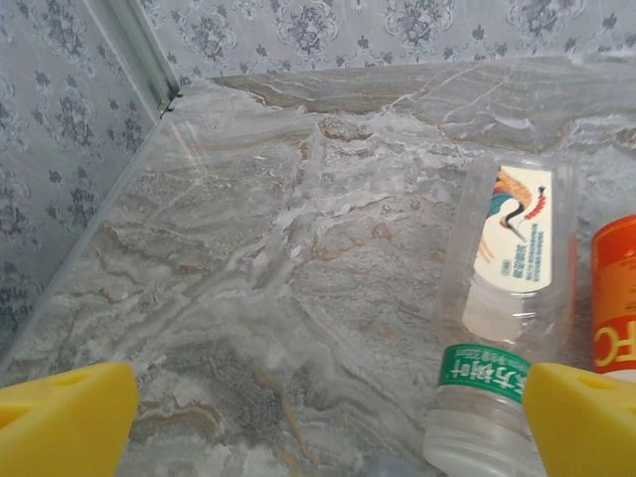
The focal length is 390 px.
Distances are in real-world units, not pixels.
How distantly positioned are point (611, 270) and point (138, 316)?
10.73 inches

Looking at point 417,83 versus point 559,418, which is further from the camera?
point 417,83

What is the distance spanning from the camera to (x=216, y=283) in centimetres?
26.8

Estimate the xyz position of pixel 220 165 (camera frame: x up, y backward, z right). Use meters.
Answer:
(0.066, -0.348, -0.092)

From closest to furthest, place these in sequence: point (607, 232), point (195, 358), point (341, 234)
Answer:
point (607, 232) → point (195, 358) → point (341, 234)

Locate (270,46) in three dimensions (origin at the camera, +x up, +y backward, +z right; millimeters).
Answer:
(215, -433, -58)

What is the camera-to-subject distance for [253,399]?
21.4 cm

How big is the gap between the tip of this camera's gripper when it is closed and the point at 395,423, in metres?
0.123

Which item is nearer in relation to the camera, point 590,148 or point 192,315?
point 192,315

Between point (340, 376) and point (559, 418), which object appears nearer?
point (559, 418)

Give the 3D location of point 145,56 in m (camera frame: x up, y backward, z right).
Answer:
(0.213, -0.449, -0.206)

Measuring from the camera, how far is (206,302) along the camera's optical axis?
10.21 inches

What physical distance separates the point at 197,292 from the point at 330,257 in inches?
3.70

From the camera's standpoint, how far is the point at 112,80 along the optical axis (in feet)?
1.398

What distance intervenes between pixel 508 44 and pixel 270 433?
1.356ft

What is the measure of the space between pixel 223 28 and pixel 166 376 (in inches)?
14.53

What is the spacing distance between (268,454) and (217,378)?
0.053m

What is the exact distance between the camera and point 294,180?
31.9 centimetres

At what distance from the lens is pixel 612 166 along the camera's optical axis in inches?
10.80

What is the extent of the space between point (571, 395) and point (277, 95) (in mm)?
385

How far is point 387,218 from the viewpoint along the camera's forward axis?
0.278 m

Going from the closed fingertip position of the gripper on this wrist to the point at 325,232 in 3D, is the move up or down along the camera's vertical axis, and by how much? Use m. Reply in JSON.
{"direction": "up", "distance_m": 0.040}

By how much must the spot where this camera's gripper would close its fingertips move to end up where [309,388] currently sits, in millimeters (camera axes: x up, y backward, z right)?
(-47, -120, -9)

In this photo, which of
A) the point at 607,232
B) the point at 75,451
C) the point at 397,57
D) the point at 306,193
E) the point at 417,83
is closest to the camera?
the point at 75,451

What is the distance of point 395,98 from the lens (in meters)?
0.366

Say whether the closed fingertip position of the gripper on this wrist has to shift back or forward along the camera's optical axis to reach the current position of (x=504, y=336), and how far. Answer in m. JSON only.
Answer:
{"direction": "forward", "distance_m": 0.078}

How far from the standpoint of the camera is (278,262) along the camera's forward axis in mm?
270
